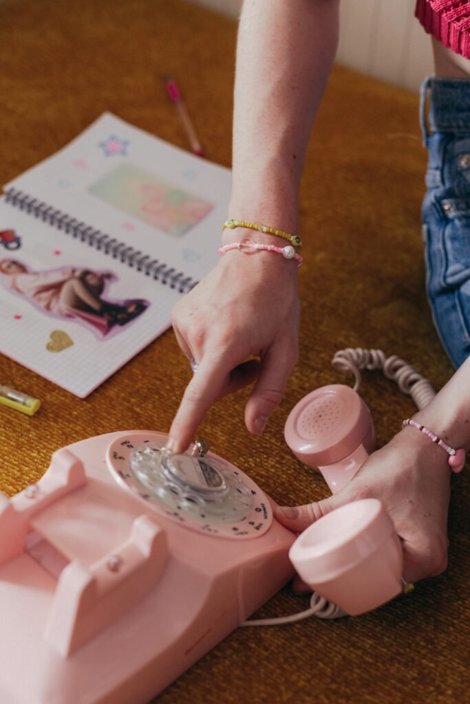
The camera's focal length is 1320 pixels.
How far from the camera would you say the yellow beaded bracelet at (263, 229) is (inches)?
The depth is 37.3 in.

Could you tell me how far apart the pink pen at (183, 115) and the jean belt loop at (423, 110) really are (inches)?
13.7 in

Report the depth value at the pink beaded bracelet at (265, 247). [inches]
That's 37.0 in.

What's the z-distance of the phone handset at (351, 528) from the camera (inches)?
It's 32.6 in away.

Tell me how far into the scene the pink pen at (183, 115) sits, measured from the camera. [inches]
55.5 in or so.

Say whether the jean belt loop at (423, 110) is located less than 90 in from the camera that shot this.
yes

